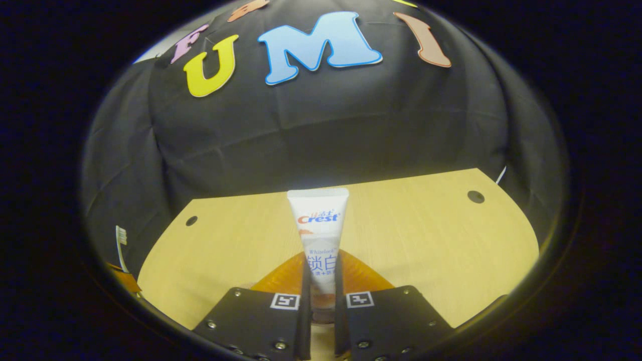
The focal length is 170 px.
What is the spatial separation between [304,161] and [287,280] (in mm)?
436

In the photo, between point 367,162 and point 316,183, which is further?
point 316,183

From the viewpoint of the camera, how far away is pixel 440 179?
0.40 m

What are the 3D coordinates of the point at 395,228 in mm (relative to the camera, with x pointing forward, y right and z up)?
(291, 151, -102)

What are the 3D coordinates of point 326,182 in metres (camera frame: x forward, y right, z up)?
(0.521, 0.015, 0.009)

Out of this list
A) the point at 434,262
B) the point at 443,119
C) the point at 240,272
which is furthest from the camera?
the point at 443,119

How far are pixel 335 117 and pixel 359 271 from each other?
1.395 feet

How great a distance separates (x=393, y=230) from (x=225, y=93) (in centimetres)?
67.3

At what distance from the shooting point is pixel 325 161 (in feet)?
1.60

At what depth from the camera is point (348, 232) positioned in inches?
12.22

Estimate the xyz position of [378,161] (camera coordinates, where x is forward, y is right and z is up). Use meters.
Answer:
(0.463, 0.175, 0.079)

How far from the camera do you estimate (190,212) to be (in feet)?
1.51

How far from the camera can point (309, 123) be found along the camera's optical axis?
432 millimetres

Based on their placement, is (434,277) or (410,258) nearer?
(434,277)

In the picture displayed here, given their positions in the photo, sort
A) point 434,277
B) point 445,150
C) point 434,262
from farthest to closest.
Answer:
1. point 445,150
2. point 434,262
3. point 434,277

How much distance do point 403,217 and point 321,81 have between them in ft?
1.47

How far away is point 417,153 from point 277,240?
0.48 m

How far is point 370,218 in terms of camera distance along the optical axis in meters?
0.33

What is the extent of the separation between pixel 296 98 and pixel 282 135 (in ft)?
0.44

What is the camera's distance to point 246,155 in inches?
20.10

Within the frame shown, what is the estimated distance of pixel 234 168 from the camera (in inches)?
21.33

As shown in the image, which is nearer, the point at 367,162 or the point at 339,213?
the point at 339,213

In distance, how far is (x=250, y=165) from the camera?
0.53 metres
